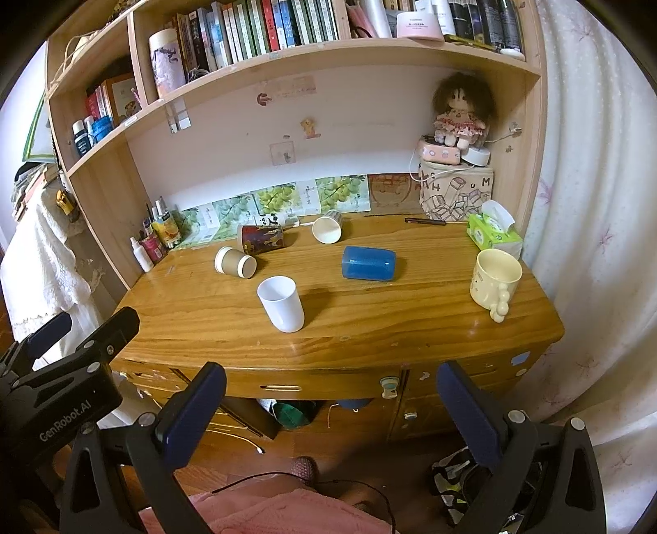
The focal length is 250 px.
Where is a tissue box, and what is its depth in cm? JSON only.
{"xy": [484, 230], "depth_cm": 48.4}
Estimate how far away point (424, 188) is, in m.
0.62
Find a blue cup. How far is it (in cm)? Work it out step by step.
Pixel: (361, 262)
Edge pixels: (341, 261), (394, 266)
Size in the image = sqrt((394 - 341)^2 + (266 - 261)^2) = 53 px
Actual size ≈ 10.2 cm
Depth = focal length * actual size / size in the image = 250 * 10.2 / 53 = 48.1 cm
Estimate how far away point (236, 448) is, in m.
0.91
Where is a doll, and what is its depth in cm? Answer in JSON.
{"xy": [464, 106], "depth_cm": 44.0}
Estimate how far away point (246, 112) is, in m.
0.56
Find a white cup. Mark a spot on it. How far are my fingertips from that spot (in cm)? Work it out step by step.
Where the fingertips would meet: pixel (334, 360), depth ≈ 12.9 cm
White cup: pixel (279, 304), depth ≈ 38.7 cm
Ahead = object depth - fingertip depth = 38.7 - 12.9 = 25.8 cm
Right of the fingertips ≈ -8.4 cm
Down from the fingertips ≈ -1.4 cm
Straight-line distance = sqrt(ahead^2 + right^2 + down^2) = sqrt(25.8^2 + (-8.4)^2 + (-1.4)^2) = 27.2 cm
